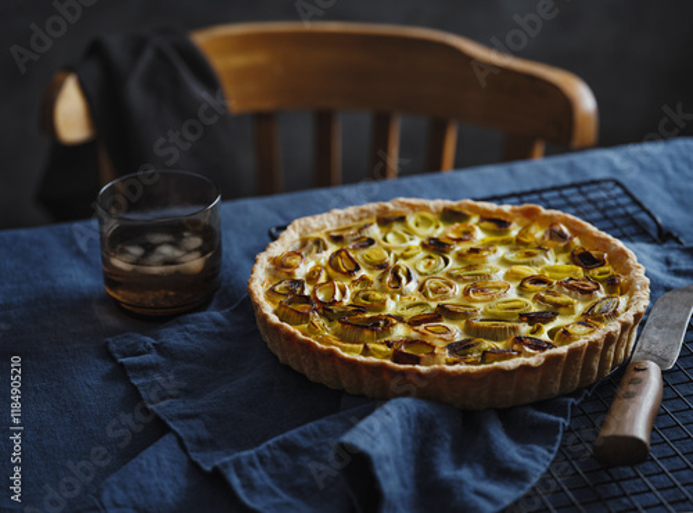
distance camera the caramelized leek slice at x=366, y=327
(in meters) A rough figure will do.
0.76
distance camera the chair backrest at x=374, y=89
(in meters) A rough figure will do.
1.17
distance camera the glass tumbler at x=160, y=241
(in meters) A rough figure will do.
0.82
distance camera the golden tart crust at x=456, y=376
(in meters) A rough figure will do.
0.72
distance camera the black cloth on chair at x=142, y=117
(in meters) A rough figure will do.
1.12
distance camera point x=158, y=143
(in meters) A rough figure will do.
1.14
